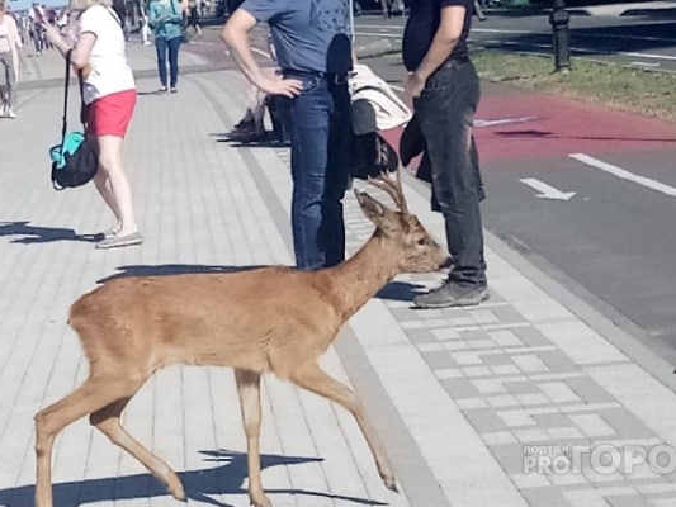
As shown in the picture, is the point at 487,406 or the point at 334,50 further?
the point at 334,50

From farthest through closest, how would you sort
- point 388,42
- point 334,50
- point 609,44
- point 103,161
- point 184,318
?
point 388,42
point 609,44
point 103,161
point 334,50
point 184,318

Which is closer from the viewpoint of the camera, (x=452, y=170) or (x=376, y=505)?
(x=376, y=505)

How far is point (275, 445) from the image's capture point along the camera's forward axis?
6.97 meters

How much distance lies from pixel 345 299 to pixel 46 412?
1.18 metres

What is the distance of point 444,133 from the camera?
940 cm

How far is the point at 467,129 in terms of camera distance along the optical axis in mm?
9453

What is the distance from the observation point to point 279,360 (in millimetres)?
5911

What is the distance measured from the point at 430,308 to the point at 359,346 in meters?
0.95

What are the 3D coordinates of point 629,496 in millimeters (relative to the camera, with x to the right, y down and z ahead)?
(1058, 881, 6058)

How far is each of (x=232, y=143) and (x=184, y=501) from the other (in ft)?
45.0

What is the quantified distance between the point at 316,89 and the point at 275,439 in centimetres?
245

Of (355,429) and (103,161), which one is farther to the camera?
(103,161)

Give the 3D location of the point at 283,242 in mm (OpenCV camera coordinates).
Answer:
(-392, -78, 11947)

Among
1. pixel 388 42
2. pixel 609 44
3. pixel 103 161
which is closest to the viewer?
pixel 103 161

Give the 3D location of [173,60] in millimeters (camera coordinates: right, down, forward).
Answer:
(-2999, -3519, 30149)

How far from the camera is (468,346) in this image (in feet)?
28.2

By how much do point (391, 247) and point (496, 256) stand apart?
4.75 metres

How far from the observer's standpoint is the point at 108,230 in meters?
13.4

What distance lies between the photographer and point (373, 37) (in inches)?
1974

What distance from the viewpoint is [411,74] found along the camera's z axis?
940 centimetres

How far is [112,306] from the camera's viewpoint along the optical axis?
5.84m

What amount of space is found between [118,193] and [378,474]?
6.38m
